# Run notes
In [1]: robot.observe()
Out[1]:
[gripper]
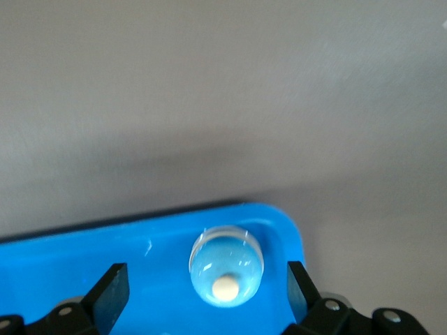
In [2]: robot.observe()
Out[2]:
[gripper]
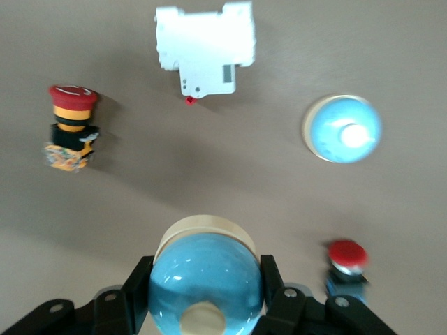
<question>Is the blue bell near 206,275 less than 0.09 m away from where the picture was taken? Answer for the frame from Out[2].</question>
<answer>No</answer>
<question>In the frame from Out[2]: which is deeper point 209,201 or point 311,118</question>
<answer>point 209,201</answer>
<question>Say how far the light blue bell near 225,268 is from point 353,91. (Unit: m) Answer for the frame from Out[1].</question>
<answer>0.169</answer>
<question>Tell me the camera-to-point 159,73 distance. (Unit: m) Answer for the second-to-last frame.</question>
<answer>0.215</answer>
